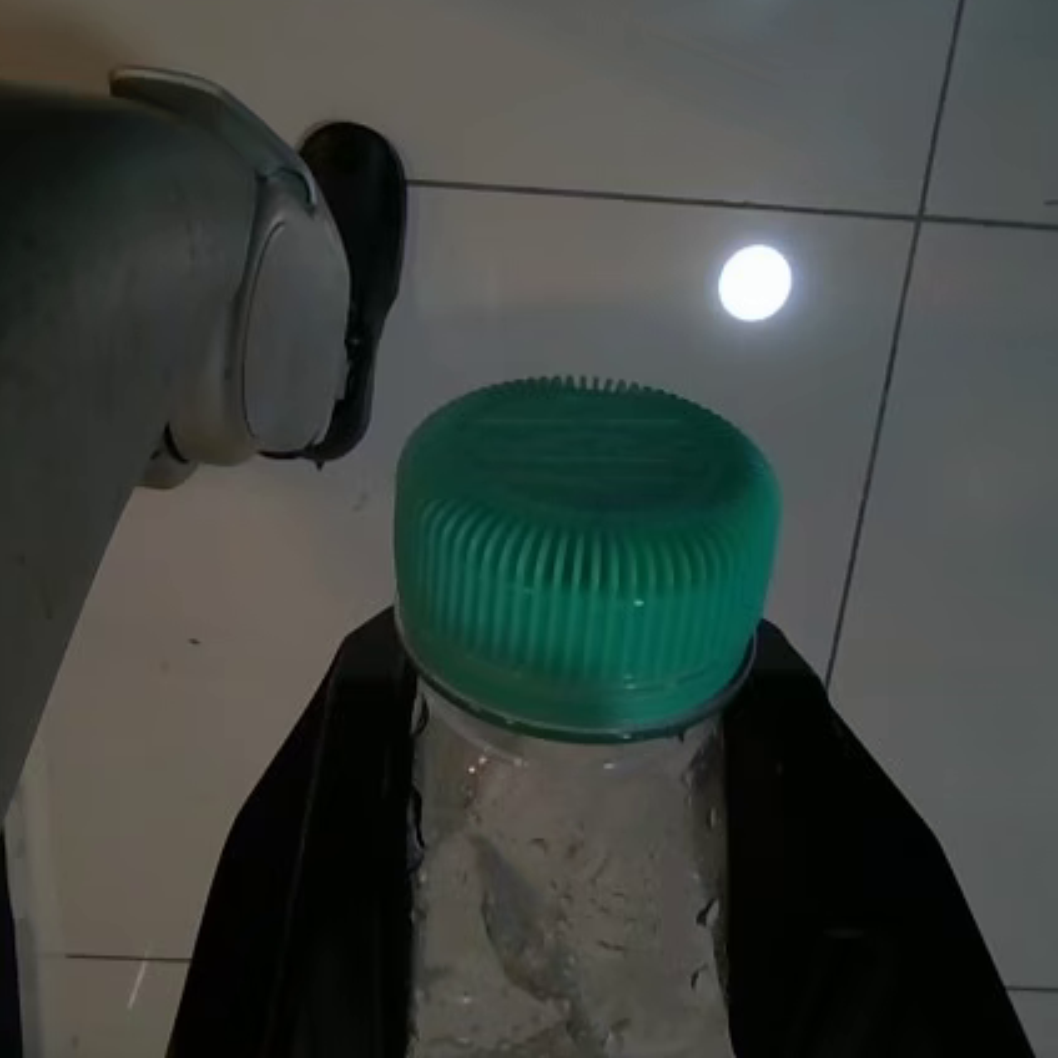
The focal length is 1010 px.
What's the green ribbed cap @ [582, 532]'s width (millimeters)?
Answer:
28 millimeters
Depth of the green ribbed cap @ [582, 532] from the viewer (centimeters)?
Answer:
6.7 centimeters
